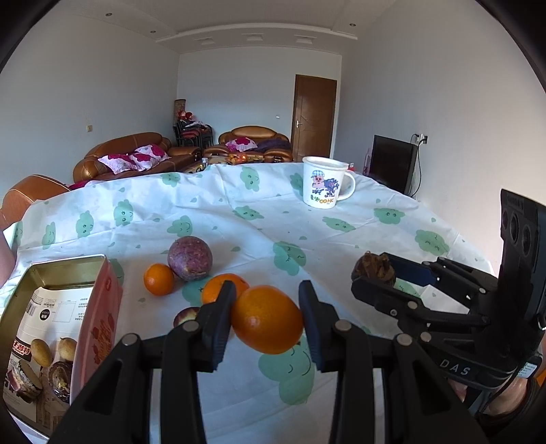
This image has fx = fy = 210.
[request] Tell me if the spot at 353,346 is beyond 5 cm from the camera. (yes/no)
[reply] yes
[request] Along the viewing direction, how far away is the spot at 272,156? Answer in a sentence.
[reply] The spot at 272,156 has a depth from the camera of 328.8 cm.
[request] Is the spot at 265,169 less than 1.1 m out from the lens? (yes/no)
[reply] yes
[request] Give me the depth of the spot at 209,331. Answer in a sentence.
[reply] The distance between the lens and the spot at 209,331 is 7.6 cm.
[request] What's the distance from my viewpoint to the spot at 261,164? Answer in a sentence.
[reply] The camera is separated from the spot at 261,164 by 49.2 cm.
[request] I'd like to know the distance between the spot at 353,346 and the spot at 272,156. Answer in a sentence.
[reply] The spot at 353,346 and the spot at 272,156 sit about 347.9 cm from each other.
